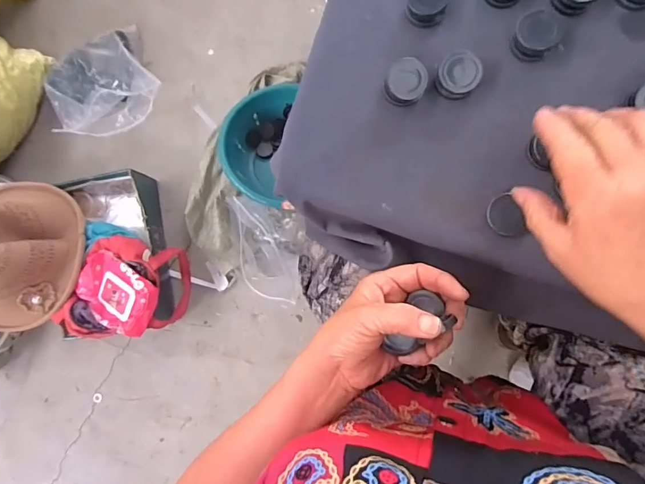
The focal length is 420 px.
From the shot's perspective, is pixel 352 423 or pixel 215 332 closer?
pixel 352 423

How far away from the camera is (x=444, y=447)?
30.7 centimetres

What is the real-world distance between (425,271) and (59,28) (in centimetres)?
111.0

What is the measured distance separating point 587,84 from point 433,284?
201 millimetres

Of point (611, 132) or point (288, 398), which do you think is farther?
point (288, 398)

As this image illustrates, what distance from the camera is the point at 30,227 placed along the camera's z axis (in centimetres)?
69.7

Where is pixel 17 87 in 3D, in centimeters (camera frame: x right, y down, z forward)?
(-64.5, -32.6, 84.8)

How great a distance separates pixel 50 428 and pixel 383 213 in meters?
0.91

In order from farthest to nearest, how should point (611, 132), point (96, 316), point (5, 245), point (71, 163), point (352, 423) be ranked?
point (71, 163) → point (96, 316) → point (5, 245) → point (352, 423) → point (611, 132)

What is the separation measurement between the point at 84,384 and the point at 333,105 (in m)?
0.83

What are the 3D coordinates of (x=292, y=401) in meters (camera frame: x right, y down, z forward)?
(-0.025, 0.130, 0.342)

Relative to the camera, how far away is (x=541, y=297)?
0.39 meters

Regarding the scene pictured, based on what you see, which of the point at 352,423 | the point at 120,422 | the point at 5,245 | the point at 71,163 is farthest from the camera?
the point at 71,163

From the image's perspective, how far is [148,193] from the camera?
814mm

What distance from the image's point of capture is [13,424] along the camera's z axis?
2.826 ft

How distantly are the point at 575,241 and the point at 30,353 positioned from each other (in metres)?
1.03

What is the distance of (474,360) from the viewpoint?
810 millimetres

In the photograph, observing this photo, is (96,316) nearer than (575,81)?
No

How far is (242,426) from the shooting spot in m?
0.36

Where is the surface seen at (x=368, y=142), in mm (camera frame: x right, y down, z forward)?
(39, -84, 358)

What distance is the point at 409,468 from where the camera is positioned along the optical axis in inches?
10.90

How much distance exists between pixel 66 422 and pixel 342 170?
2.811 feet

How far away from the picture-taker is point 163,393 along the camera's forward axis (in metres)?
0.85
